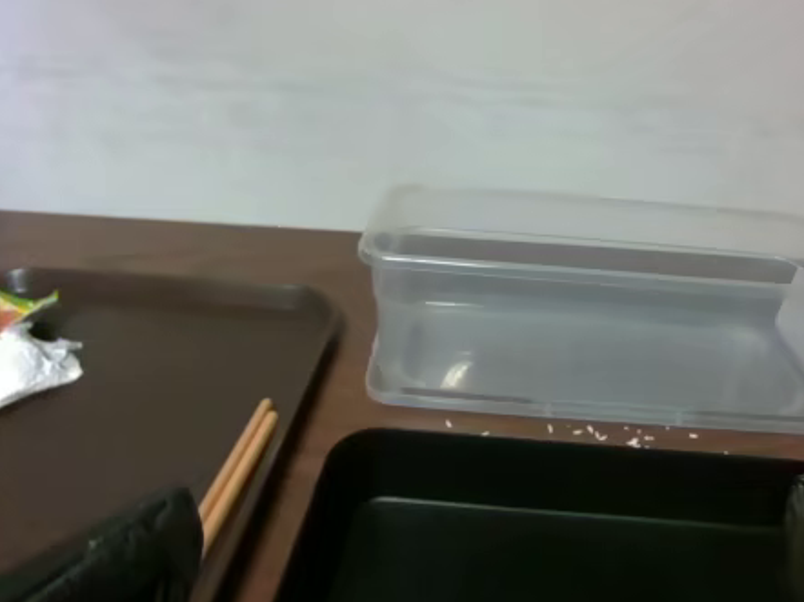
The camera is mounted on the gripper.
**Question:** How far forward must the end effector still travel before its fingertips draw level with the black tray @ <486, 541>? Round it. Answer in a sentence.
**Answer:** The remaining forward travel before the fingers are even with the black tray @ <486, 541> is 15 centimeters.

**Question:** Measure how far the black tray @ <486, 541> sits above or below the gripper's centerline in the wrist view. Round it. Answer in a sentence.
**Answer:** The gripper's vertical error to the black tray @ <486, 541>, expressed in its own frame, is 15 centimeters down.

